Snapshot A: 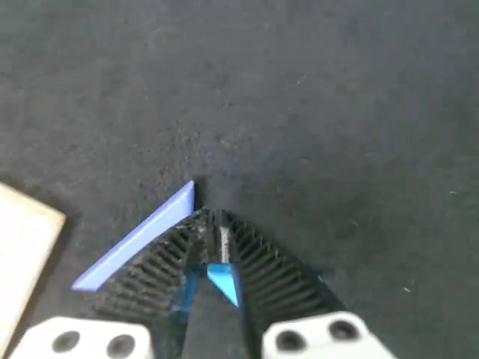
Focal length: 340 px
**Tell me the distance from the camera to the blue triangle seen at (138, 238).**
5.6 inches

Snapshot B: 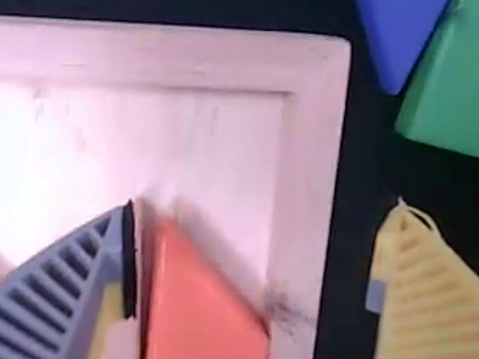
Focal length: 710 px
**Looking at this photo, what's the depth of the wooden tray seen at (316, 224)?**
5.7 inches

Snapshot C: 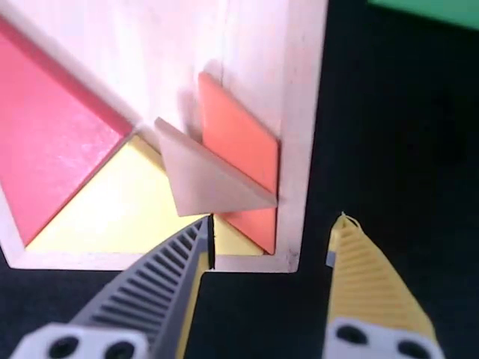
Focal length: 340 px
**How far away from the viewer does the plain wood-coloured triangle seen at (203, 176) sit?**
4.7 inches

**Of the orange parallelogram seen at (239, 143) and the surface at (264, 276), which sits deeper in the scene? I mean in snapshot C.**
The surface at (264, 276)

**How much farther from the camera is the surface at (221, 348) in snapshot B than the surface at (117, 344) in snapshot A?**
3.0 inches

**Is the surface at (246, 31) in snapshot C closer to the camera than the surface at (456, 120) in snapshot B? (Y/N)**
Y

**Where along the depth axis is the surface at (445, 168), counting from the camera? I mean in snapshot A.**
5.6 inches

